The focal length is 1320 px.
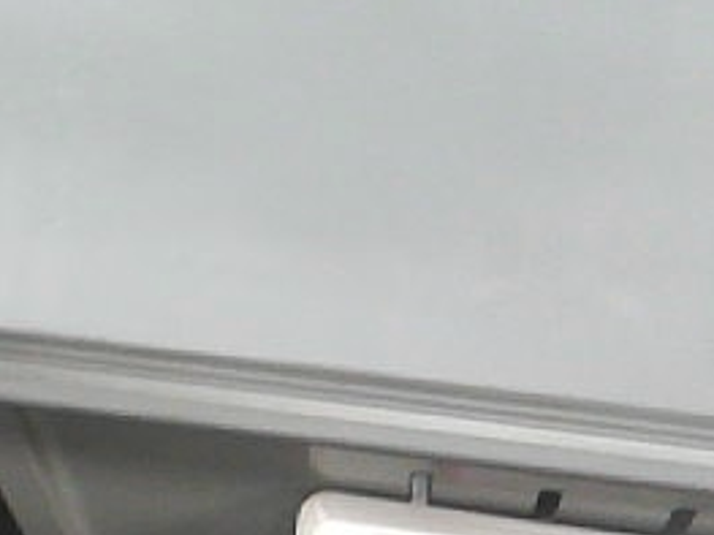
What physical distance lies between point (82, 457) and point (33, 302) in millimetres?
140

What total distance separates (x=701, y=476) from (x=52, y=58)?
172mm

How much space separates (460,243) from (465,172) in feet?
0.054

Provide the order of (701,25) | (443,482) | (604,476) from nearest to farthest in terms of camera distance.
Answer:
1. (701,25)
2. (604,476)
3. (443,482)

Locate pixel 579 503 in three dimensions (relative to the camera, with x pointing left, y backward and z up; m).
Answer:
(-0.070, -0.433, -0.075)

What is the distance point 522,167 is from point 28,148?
0.360 ft

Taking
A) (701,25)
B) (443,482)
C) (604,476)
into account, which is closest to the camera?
(701,25)

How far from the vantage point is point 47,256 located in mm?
311

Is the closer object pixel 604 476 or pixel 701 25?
pixel 701 25

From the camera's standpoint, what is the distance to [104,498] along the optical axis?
0.472m

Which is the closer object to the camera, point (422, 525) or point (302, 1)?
point (302, 1)

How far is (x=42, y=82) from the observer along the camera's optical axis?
0.293 meters

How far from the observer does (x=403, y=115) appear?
0.287 m

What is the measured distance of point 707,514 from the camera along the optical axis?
424mm

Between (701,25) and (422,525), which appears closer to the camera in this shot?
(701,25)

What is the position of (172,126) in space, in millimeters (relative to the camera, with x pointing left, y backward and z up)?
(41, -293, 31)

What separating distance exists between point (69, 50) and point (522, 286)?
11.2 cm

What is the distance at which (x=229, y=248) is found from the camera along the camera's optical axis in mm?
304

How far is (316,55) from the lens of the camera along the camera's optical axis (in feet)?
0.929

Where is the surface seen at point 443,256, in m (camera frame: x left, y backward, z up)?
(-0.019, -0.299, 0.002)

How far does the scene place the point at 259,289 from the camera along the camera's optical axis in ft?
1.011

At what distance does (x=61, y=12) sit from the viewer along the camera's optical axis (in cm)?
28.5

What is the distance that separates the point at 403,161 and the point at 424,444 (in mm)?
68
